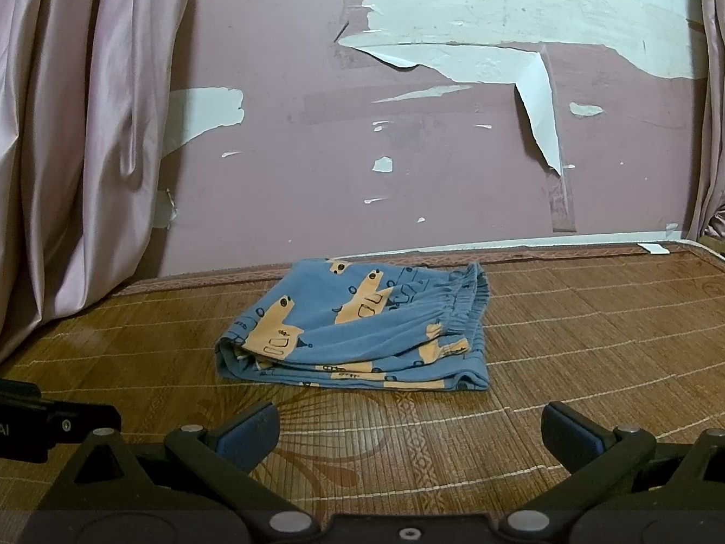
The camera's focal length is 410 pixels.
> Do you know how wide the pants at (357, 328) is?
~19.7 centimeters
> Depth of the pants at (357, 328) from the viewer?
~31.2 centimeters
